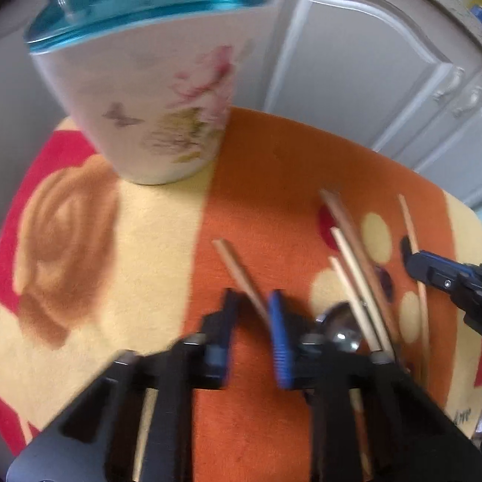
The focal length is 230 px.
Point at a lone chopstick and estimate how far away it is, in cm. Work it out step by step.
Pixel: (234, 265)
Edges: (217, 239), (268, 320)
Size in pixels = sqrt((268 - 217)**2 + (320 - 239)**2) = 96 px
Physical size ~ 5.7 cm
Distance from the camera = focal length * physical size / size in pixels = 230 * 5.7 / 96 = 13.7 cm
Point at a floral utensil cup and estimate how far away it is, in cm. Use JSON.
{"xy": [151, 96], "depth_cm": 6.9}
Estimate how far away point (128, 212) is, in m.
0.133
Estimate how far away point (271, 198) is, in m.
0.154
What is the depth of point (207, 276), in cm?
13.0
